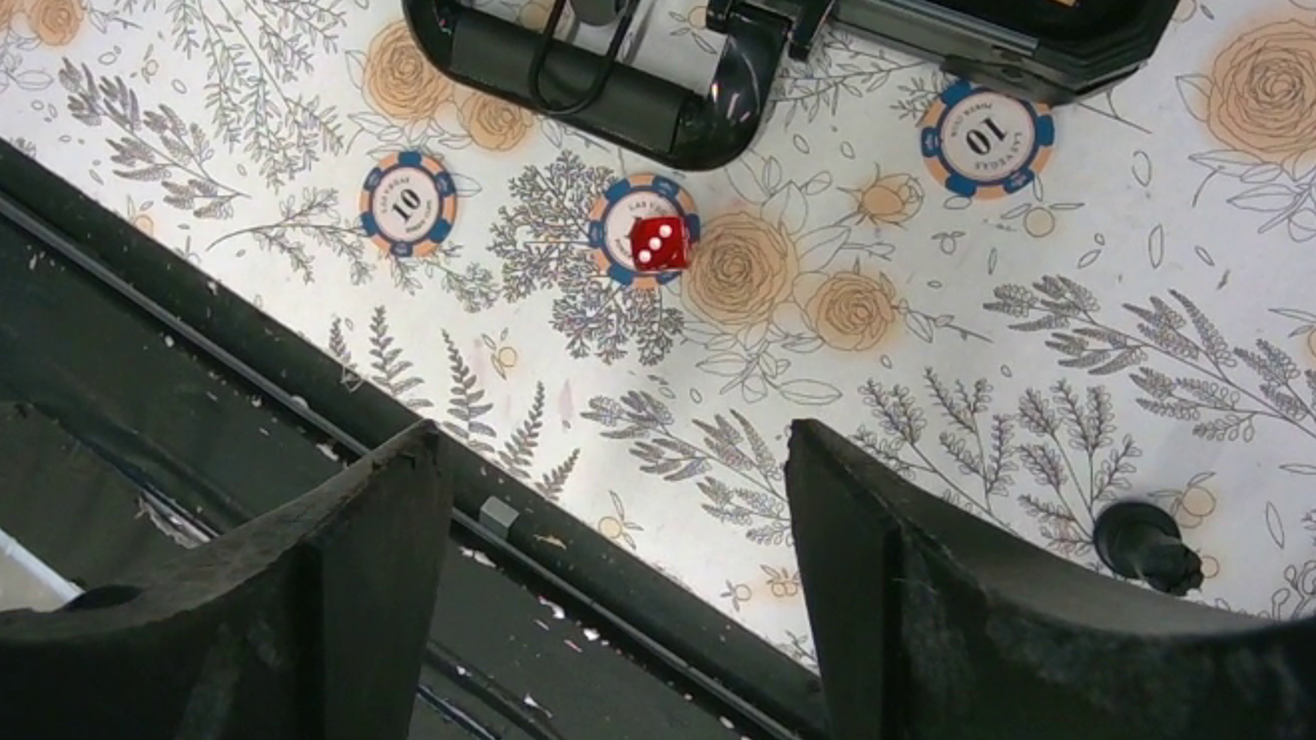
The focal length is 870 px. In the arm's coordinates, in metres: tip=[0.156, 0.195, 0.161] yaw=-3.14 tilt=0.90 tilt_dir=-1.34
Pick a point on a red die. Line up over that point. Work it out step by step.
Red die: pixel (658, 232)
Going straight down, the gripper lands at: (746, 380)
Offset right in the picture ≈ -0.025 m
Offset up in the picture ≈ 0.050 m
Picture right, in the arm's axes = (cos(yaw), sin(yaw)) = (cos(-3.14), sin(-3.14)) = (-1.000, -0.002)
Picture up, in the arm's axes = (-sin(yaw), cos(yaw)) = (0.002, -1.000)
Move = offset right · picture right + offset up · picture up = -0.025 · (-1.000, -0.002) + 0.050 · (0.002, -1.000) = (0.025, -0.050) m
New position = tip + move = (0.156, 0.195) + (0.025, -0.050) = (0.181, 0.145) m
Length of the move = √(0.025² + (-0.050)²) = 0.056 m
Lined up before moving (within 0.02 m)? 0.056 ≥ 0.02, so no
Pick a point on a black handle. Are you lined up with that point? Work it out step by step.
Black handle: pixel (686, 128)
Going straight down, the gripper lands at: (746, 380)
Offset right in the picture ≈ -0.016 m
Offset up in the picture ≈ 0.084 m
Picture right, in the arm's axes = (cos(yaw), sin(yaw)) = (cos(-3.14), sin(-3.14)) = (-1.000, -0.002)
Picture up, in the arm's axes = (-sin(yaw), cos(yaw)) = (0.002, -1.000)
Move = offset right · picture right + offset up · picture up = -0.016 · (-1.000, -0.002) + 0.084 · (0.002, -1.000) = (0.016, -0.084) m
New position = tip + move = (0.156, 0.195) + (0.016, -0.084) = (0.172, 0.111) m
Length of the move = √(0.016² + (-0.084)²) = 0.086 m
Lined up (within 0.02 m)? 0.086 ≥ 0.02, so no
